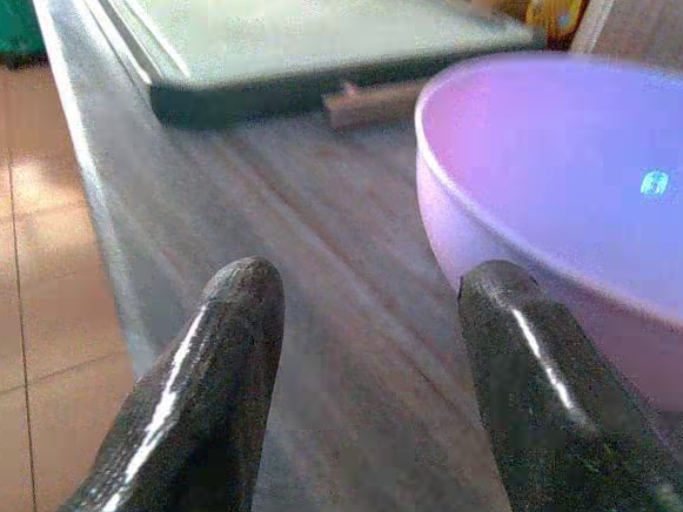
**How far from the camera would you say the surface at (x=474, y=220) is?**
around 12.3 cm

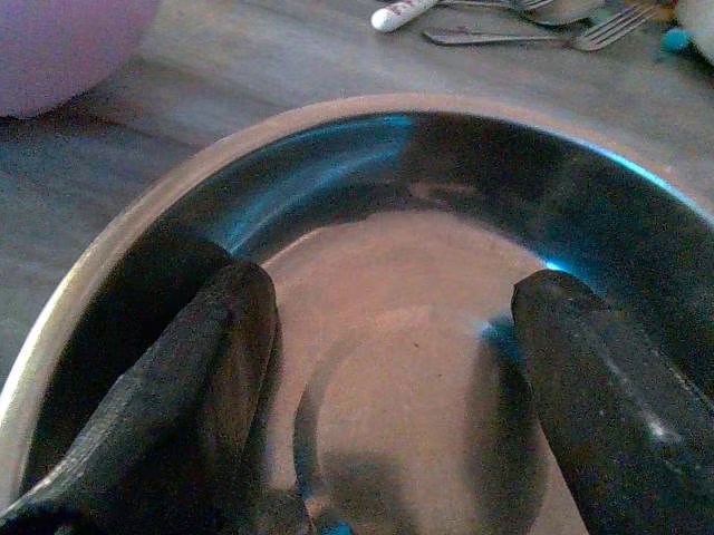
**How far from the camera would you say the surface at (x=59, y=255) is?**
around 10.5 cm

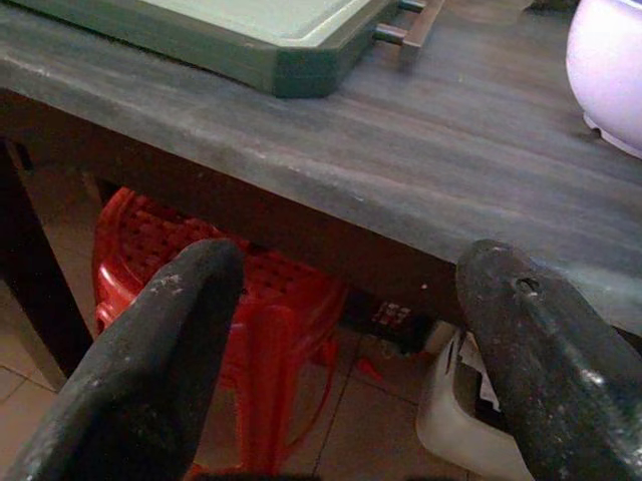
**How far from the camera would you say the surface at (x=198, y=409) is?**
around 7.1 cm

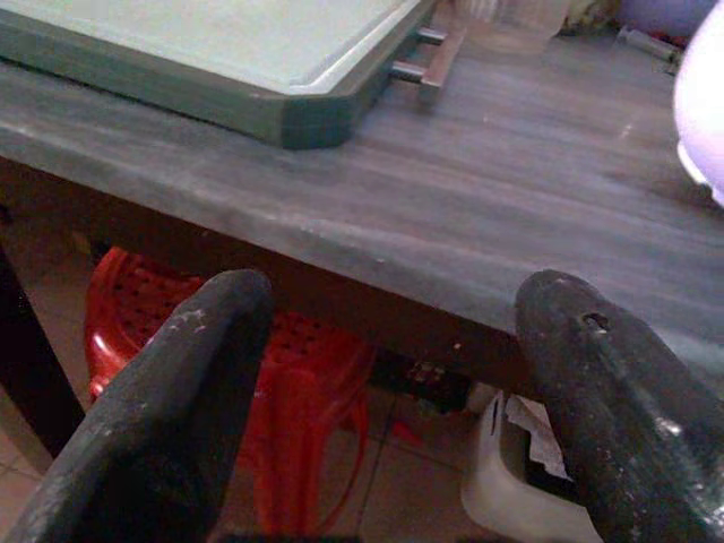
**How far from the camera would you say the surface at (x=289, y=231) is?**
around 15.7 cm

